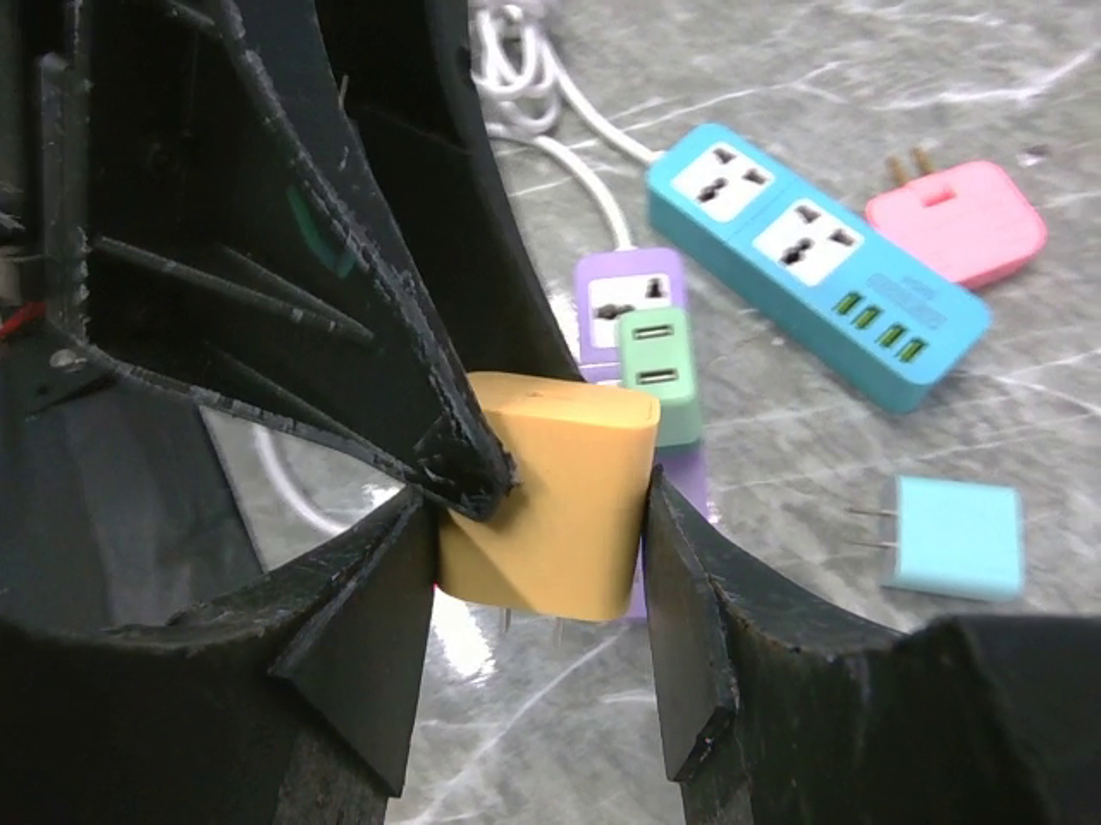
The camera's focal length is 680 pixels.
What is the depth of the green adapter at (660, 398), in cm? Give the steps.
Physical span: about 4.9 cm
Endpoints: (650, 309), (666, 447)
Span in pixels = sqrt((666 - 650)^2 + (447 - 309)^2) = 139 px
Depth = focal length * physical span / span in pixels = 680 * 4.9 / 139 = 24.0 cm
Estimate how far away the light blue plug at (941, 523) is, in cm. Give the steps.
Physical span: about 4.3 cm
Endpoints: (934, 594), (946, 479)
Span in pixels = sqrt((946 - 934)^2 + (594 - 479)^2) = 116 px
Depth = focal length * physical span / span in pixels = 680 * 4.3 / 116 = 25.2 cm
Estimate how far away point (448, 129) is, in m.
0.136
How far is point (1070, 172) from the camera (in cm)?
32.2
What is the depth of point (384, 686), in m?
0.101
